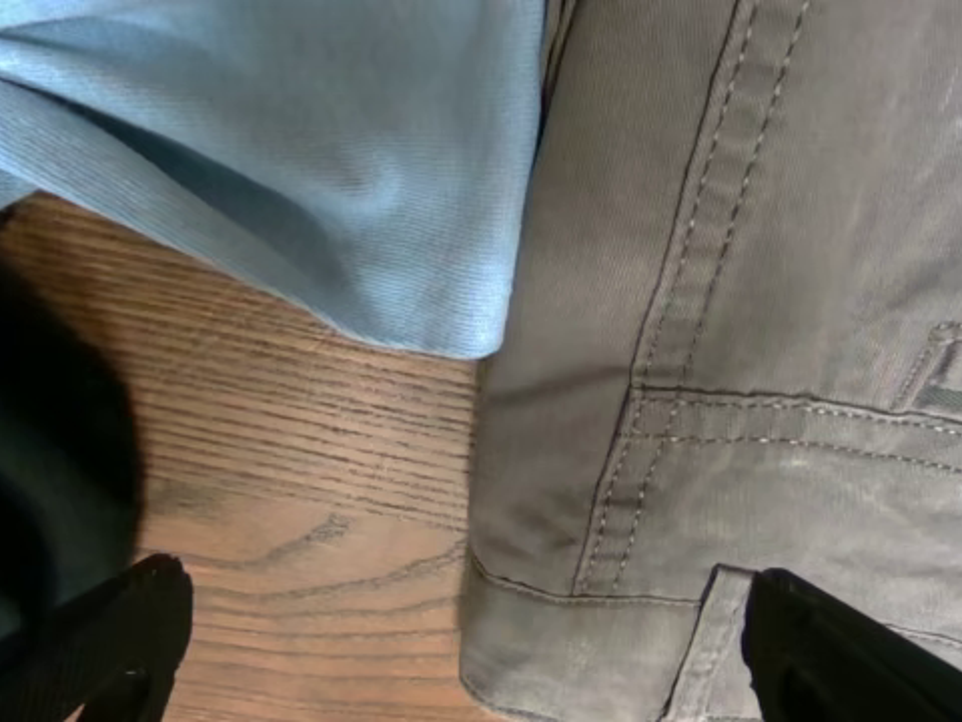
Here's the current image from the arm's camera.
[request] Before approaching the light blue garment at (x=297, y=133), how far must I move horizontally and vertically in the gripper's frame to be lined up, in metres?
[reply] left: 0.027 m and up: 0.059 m
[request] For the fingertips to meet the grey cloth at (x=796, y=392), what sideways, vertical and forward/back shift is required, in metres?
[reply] right: 0.064 m, up: 0.011 m and forward: 0.041 m
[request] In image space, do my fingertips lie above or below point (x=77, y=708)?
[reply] above
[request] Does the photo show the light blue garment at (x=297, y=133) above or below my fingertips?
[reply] above
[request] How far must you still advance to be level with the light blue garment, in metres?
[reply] 0.040 m
